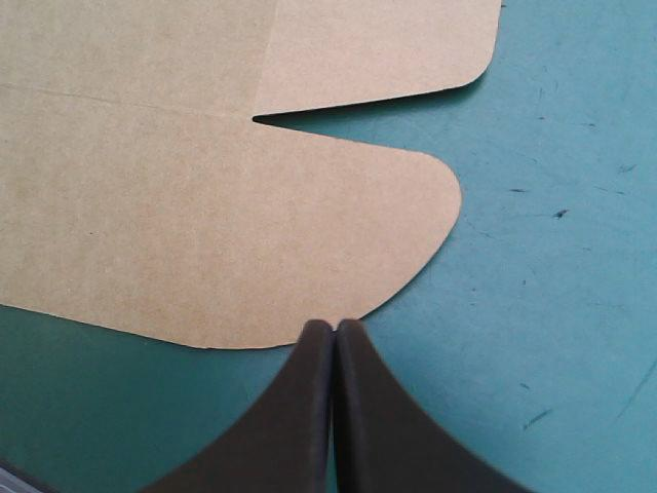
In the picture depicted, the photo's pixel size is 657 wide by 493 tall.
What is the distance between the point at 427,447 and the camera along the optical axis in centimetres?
7.0

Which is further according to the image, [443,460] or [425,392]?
[425,392]

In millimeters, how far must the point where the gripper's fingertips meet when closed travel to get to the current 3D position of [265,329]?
89

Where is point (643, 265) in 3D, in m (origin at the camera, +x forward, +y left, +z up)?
(0.197, -0.121, -0.016)

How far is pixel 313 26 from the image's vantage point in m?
0.241

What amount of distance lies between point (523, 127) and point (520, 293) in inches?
2.77

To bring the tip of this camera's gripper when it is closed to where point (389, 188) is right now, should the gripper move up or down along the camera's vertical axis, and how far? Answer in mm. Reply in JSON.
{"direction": "up", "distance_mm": 47}

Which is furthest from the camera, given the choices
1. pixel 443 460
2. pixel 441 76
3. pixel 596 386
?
pixel 441 76

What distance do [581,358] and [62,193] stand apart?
0.749ft

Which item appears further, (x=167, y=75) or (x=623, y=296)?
(x=167, y=75)

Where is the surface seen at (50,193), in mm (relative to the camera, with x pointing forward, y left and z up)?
(233, 126, 13)

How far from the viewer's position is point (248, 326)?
0.680 ft

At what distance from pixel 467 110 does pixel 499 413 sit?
12.4 cm

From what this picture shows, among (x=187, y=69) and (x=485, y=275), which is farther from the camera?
(x=187, y=69)

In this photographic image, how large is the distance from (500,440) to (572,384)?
34mm

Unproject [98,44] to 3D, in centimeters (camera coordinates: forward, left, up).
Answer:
(25.2, 11.3, 8.8)

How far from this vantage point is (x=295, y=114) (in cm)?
23.2

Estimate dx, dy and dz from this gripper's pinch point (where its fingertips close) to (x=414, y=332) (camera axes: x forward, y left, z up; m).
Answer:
(0.077, -0.033, -0.011)

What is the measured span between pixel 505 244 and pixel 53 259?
0.193 m

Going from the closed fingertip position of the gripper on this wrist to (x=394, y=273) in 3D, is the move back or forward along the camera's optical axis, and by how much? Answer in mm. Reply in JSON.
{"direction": "forward", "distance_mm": 84}

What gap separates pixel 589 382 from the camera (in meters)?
0.188

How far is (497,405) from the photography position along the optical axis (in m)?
0.189

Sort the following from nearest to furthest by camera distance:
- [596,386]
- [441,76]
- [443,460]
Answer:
[443,460], [596,386], [441,76]

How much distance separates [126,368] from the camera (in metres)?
0.209

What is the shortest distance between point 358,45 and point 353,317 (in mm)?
124

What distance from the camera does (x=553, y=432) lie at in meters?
0.185

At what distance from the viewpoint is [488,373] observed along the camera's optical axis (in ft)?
0.632
